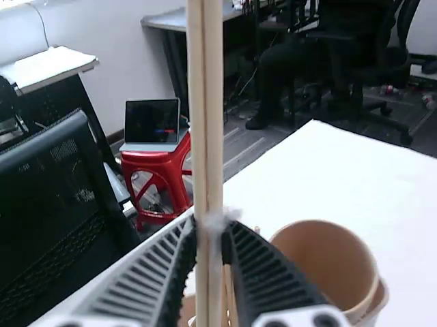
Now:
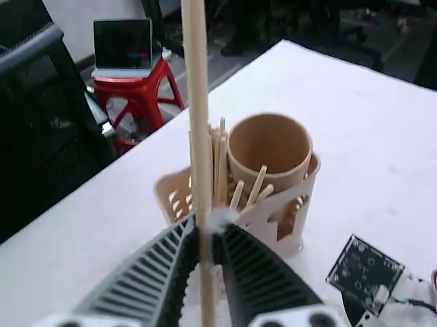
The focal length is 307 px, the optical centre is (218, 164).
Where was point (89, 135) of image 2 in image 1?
[109, 214]
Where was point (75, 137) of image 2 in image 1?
[94, 217]
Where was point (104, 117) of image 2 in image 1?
[126, 195]
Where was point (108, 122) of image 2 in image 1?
[129, 201]
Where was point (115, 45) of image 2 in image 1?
[144, 122]
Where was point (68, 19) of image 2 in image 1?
[104, 98]
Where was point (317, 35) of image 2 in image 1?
[340, 110]
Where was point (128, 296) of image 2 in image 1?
on the gripper
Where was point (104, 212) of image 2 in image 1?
hidden
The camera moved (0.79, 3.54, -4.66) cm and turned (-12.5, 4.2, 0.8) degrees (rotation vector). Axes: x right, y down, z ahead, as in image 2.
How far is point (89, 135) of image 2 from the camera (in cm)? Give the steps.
Same point in image 1: (109, 214)
Lens distortion: small
With the camera's turn undone = (109, 214) rotated by (12.5, -4.2, -0.8) degrees = (85, 149)
Shift in y = 149 - 135 = 14 px
Pixels from centre = 149 - 164 = -15 px
Depth = (focal length × move down - pixels from centre × move ahead) / shift = (307 × 3.54 - (-15) × (-4.66)) / 14 = (1086.78 - 69.9) / 14 = 1016.88 / 14 = 72.6 cm
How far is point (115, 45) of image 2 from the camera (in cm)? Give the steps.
Same point in image 1: (144, 122)
Lens distortion: small
With the camera's turn undone = (144, 122) rotated by (12.5, -4.2, -0.8) degrees = (114, 50)
Shift in y = 50 - 45 = 5 px, too small to triangulate
Depth by eye ≈ 126.4 cm
